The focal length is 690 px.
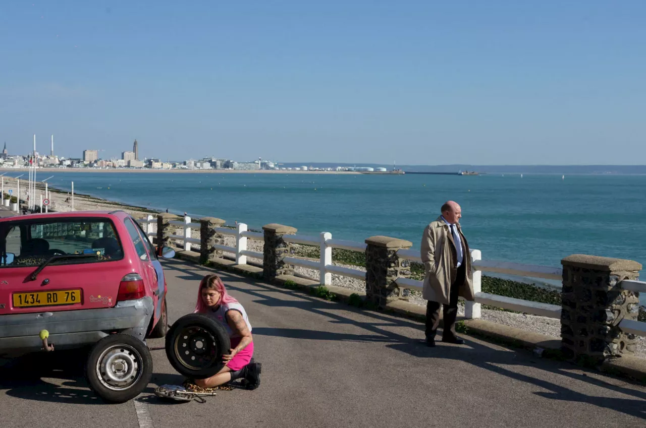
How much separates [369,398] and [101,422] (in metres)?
2.32

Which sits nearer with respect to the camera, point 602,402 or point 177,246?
point 602,402

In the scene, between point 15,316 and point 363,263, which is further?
point 363,263

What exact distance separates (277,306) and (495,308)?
9.99m

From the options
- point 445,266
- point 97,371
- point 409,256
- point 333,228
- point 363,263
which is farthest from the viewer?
point 333,228

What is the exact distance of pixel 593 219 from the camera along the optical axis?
7494 cm

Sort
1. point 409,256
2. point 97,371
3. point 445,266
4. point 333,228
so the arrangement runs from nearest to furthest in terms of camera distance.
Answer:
1. point 97,371
2. point 445,266
3. point 409,256
4. point 333,228

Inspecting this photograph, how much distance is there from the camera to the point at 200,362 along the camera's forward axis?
251 inches

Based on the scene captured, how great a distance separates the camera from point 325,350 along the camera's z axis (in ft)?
27.0

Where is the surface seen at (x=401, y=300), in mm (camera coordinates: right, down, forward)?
(1245, 1377, 10891)

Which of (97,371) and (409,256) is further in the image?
(409,256)

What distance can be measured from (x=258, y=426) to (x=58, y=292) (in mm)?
2202

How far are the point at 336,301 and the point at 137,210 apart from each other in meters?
61.4

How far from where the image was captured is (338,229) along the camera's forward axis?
59.7m

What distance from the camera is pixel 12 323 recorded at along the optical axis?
19.9 ft

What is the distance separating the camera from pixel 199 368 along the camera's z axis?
6344mm

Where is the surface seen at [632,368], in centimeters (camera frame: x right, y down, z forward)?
(317, 159, 705)

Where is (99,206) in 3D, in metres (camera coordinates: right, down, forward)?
(-23.45, -0.74, 72.12)

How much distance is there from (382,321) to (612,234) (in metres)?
53.4

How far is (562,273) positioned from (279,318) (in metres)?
4.20

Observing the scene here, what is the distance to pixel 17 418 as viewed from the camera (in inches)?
221

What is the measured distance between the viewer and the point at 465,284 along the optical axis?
870cm

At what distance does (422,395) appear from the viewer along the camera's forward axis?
6.37 metres
